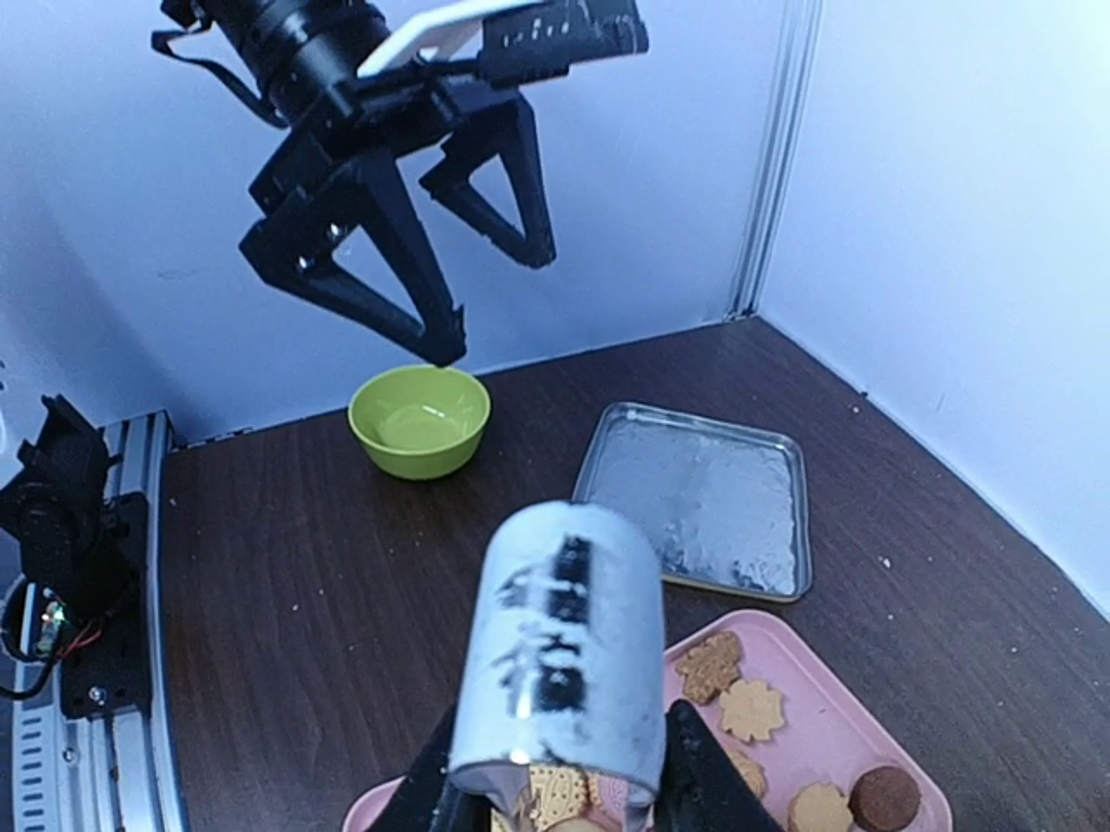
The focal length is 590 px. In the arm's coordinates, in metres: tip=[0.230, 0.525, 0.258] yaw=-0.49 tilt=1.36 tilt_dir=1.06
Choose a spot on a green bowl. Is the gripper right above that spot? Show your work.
Green bowl: at (418, 420)
Going straight down, the gripper lands at: (572, 726)
Offset right in the picture ≈ -0.111 m
Offset up in the picture ≈ 0.357 m
Picture right, in the arm's axes = (cos(yaw), sin(yaw)) = (cos(-0.49), sin(-0.49)) = (0.882, -0.471)
Picture up, in the arm's axes = (-sin(yaw), cos(yaw)) = (0.471, 0.882)
Move = offset right · picture right + offset up · picture up = -0.111 · (0.882, -0.471) + 0.357 · (0.471, 0.882) = (0.070, 0.367) m
Target = tip + move = (0.230, 0.525) + (0.070, 0.367) = (0.300, 0.892) m
Distance to move = √(0.070² + 0.367²) = 0.374 m
Lined up (within 0.02 m)? 0.374 ≥ 0.02, so no
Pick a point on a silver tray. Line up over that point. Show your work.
Silver tray: at (715, 489)
Going straight down, the gripper lands at: (572, 726)
Offset right in the picture ≈ 0.140 m
Offset up in the picture ≈ 0.305 m
Picture right, in the arm's axes = (cos(yaw), sin(yaw)) = (cos(-0.49), sin(-0.49)) = (0.882, -0.471)
Picture up, in the arm's axes = (-sin(yaw), cos(yaw)) = (0.471, 0.882)
Move = offset right · picture right + offset up · picture up = 0.140 · (0.882, -0.471) + 0.305 · (0.471, 0.882) = (0.267, 0.203) m
Target = tip + move = (0.230, 0.525) + (0.267, 0.203) = (0.497, 0.728) m
Distance to move = √(0.267² + 0.203²) = 0.335 m
Already lined up (within 0.02 m)? 0.335 ≥ 0.02, so no
